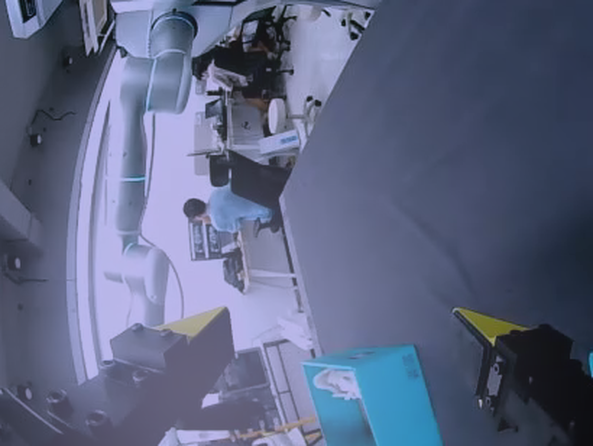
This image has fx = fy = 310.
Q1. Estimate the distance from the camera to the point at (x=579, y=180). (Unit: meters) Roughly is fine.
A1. 0.2 meters

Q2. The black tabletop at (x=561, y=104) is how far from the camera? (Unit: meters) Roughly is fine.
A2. 0.2 meters

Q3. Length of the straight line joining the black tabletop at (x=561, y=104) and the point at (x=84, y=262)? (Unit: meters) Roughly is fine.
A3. 3.6 meters

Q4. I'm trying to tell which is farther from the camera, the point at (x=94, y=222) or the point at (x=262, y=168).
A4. the point at (x=94, y=222)

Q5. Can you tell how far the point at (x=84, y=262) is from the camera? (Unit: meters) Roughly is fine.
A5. 2.7 meters

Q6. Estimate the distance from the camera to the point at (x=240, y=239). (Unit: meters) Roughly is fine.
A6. 2.8 meters

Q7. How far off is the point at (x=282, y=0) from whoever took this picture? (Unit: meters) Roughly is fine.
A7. 0.8 meters

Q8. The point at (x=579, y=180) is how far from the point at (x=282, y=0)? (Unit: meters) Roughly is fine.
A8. 0.9 meters

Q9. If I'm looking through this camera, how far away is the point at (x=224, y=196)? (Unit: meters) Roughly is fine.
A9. 2.6 meters

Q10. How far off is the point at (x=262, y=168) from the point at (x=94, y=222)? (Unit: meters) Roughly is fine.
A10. 2.4 meters

